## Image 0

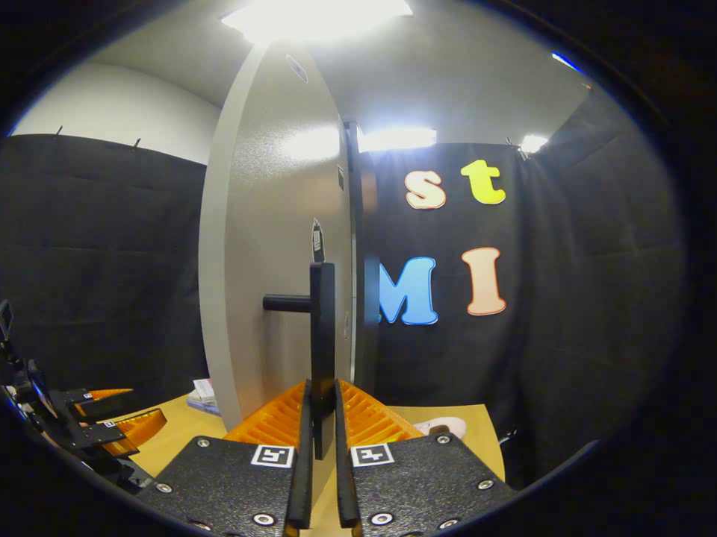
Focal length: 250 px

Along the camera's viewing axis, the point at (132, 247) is 46.3 centimeters out.
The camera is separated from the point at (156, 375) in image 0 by 47.3 centimeters.
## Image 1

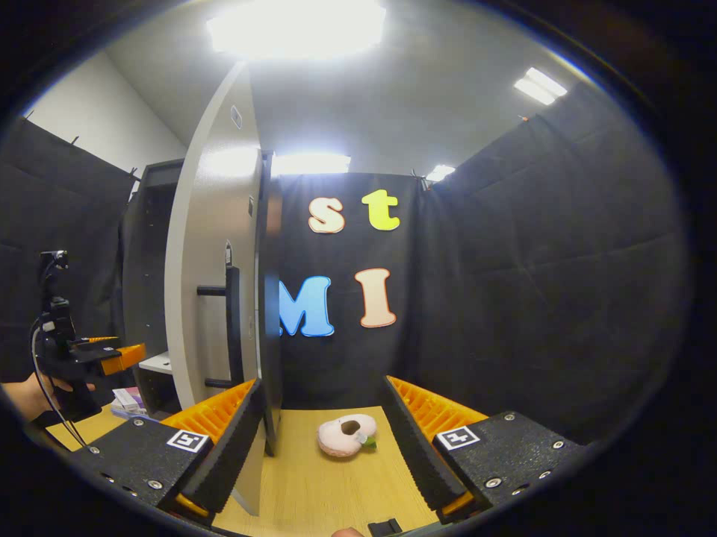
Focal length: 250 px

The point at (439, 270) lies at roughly 30.7 centimeters from the camera.
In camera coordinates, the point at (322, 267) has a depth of 31.7 centimeters.
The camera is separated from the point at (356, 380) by 28.9 centimeters.
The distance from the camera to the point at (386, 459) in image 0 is 5.7 centimeters.
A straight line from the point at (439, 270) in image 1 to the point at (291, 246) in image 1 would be 19.6 centimeters long.
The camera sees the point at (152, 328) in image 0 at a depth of 50.1 centimeters.
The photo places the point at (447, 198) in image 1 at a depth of 30.9 centimeters.
